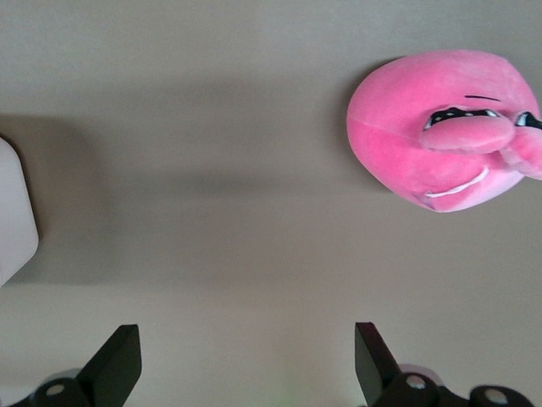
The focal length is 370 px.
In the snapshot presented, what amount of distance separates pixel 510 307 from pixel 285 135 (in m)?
0.415

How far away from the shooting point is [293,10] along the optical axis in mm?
398

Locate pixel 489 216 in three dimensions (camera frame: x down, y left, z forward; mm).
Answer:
(17, -289, 478)

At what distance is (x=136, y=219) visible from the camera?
1.679 feet

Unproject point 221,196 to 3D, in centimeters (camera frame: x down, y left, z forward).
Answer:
(-1.0, 6.6, 49.0)

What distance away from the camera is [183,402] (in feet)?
2.131

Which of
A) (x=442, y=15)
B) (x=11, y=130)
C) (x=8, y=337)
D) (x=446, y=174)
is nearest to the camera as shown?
(x=446, y=174)

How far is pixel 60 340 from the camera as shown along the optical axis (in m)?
0.611

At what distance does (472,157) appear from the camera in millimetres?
306

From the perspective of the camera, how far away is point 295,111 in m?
0.441

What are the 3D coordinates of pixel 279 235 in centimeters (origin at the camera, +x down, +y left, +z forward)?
(4.4, -1.2, 50.8)

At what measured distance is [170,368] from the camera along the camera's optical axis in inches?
24.36

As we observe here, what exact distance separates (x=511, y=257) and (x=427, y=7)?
1.142ft

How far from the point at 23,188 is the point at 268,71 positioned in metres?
0.360

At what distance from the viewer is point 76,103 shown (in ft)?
1.488

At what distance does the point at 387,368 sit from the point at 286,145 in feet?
1.201

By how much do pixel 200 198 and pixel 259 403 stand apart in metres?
0.392

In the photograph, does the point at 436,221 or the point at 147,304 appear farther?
the point at 147,304

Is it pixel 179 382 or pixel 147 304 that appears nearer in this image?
pixel 147 304

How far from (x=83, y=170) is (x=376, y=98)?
385 mm

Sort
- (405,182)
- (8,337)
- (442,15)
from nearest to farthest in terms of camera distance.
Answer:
1. (405,182)
2. (442,15)
3. (8,337)

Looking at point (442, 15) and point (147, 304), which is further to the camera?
point (147, 304)

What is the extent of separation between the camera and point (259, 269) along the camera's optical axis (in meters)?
0.532
